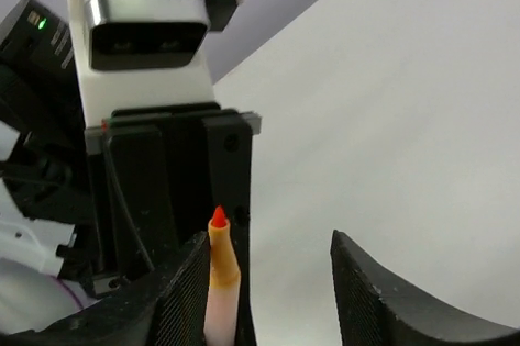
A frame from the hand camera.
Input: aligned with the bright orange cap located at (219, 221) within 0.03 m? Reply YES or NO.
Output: YES
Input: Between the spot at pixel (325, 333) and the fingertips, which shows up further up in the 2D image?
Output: the fingertips
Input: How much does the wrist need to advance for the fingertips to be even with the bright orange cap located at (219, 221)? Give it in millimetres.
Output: approx. 8 mm
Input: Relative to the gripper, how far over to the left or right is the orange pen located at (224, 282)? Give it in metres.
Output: left by 0.016 m
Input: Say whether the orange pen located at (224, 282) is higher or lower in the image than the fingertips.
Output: lower
